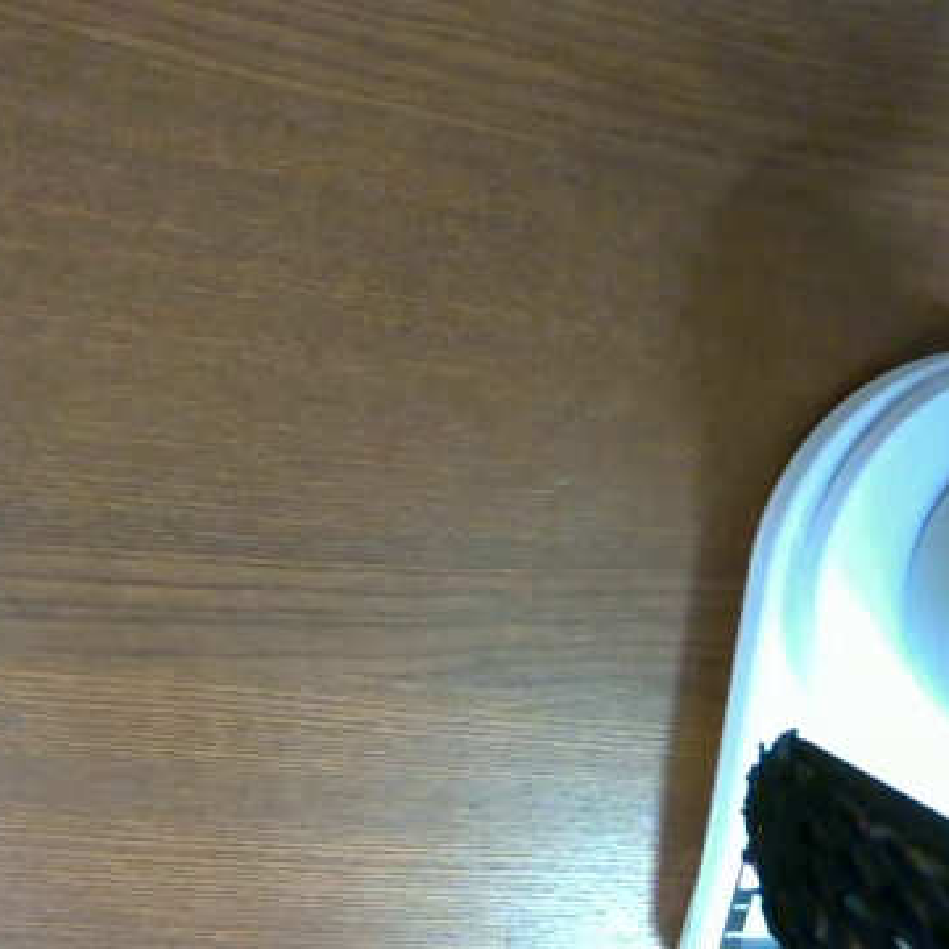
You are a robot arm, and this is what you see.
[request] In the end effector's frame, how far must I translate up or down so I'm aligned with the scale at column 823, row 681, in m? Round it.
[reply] 0.09 down
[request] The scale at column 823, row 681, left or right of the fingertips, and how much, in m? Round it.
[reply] 0.14 to the right
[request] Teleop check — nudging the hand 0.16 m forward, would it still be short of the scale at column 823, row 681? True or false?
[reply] False.
